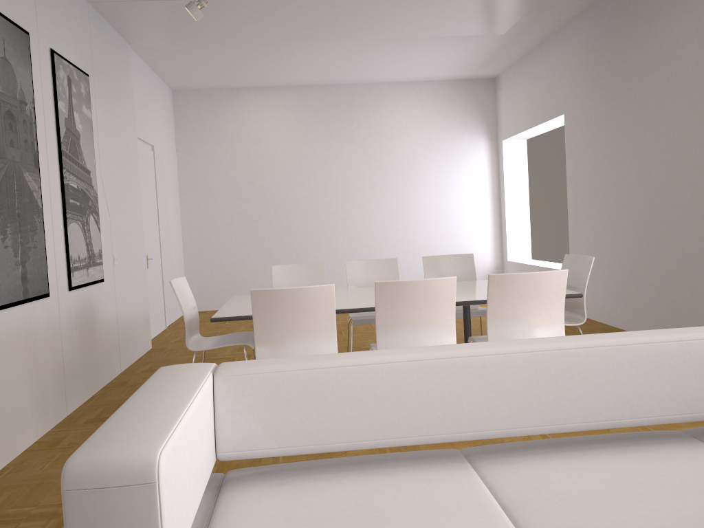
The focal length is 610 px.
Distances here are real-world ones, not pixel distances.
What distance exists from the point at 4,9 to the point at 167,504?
3.73 meters

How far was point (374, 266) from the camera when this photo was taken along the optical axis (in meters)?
5.52

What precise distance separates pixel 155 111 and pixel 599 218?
5.86 meters

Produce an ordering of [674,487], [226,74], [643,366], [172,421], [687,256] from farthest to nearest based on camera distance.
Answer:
[226,74] → [687,256] → [643,366] → [674,487] → [172,421]

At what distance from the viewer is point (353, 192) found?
9852mm

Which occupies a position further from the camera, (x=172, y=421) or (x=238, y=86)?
(x=238, y=86)

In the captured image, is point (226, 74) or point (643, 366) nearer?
point (643, 366)

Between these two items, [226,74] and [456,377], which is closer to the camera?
[456,377]

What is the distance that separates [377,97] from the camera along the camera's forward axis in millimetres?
9819

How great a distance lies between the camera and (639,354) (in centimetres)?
187

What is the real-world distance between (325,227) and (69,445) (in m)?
6.43

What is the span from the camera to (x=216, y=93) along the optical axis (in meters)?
9.61

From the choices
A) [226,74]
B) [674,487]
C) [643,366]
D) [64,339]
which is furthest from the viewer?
[226,74]

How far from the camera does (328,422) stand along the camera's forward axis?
5.81 feet

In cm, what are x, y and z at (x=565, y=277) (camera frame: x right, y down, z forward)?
(124, 15, 355)

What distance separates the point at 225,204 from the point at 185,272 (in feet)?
4.11

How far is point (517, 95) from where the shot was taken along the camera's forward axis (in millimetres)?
9003

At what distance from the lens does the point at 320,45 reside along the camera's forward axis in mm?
7584

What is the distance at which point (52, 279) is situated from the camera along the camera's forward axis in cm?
425

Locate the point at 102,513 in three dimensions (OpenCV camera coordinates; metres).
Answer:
(-0.46, 0.48, 1.12)

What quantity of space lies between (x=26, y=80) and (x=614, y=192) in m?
5.45

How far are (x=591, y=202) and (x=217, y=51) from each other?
191 inches

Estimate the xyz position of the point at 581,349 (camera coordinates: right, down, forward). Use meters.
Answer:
(0.70, 0.30, 1.86)
